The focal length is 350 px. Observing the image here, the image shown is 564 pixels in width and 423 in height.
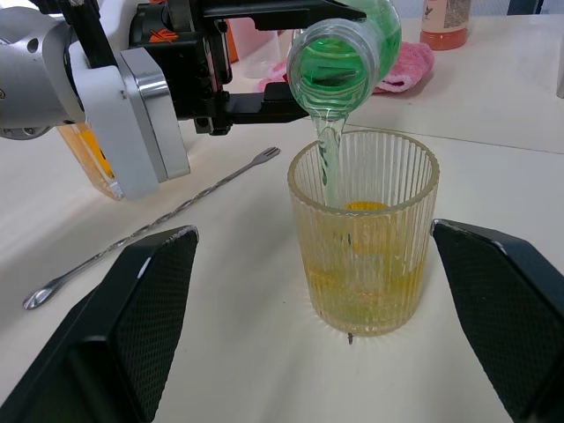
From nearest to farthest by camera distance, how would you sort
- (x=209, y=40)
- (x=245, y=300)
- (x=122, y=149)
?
1. (x=122, y=149)
2. (x=209, y=40)
3. (x=245, y=300)

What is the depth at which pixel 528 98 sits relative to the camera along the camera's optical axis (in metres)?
0.359

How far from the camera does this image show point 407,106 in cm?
38.6

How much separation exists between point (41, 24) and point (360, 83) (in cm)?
14.0

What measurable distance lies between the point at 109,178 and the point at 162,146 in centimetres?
22.2

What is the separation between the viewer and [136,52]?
0.141 m

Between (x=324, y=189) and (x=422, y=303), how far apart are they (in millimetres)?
91

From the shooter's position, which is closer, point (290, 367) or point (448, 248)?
point (448, 248)

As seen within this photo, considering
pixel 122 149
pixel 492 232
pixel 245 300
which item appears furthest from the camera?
pixel 245 300

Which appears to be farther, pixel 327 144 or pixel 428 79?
pixel 428 79

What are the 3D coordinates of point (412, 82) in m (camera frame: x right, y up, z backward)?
(0.147, 0.141, -0.389)

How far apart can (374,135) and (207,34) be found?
9.8cm

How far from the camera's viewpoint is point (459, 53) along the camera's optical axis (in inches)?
18.91

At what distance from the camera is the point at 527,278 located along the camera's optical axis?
0.065 m

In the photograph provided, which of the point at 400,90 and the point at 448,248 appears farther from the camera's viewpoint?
the point at 400,90

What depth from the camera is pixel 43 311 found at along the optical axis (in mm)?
242

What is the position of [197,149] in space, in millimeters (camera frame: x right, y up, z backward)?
(-94, 66, -388)

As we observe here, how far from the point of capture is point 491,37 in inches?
20.06

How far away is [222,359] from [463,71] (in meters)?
0.436

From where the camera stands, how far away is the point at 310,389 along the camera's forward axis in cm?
17.8

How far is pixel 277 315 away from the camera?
0.214 meters

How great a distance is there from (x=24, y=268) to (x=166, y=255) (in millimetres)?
276

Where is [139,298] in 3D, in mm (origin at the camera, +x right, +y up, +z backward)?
(-27, -17, -65)
